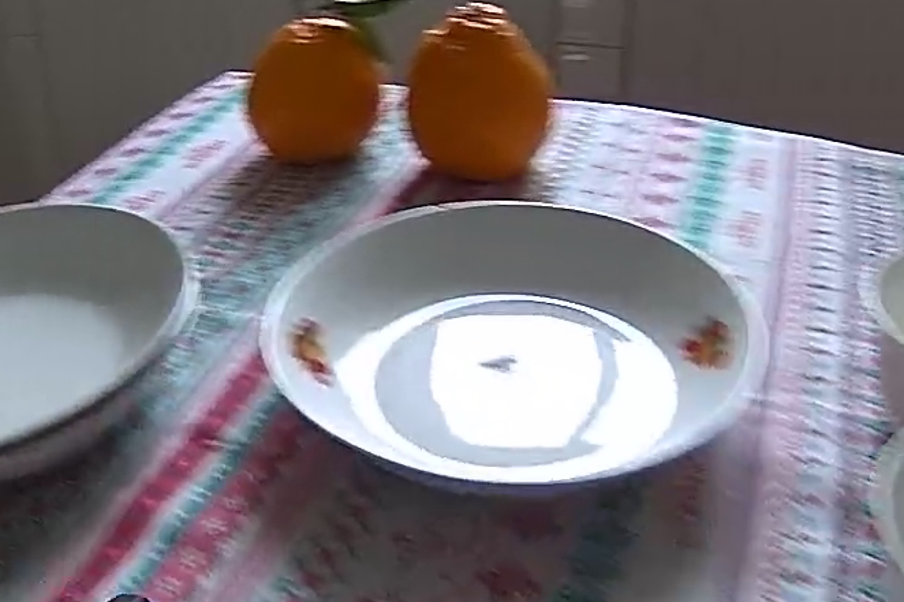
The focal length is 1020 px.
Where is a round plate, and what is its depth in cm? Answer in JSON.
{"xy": [519, 348], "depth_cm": 40.8}
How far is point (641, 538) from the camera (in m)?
0.33
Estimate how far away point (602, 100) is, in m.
1.17
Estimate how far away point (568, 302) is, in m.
0.43
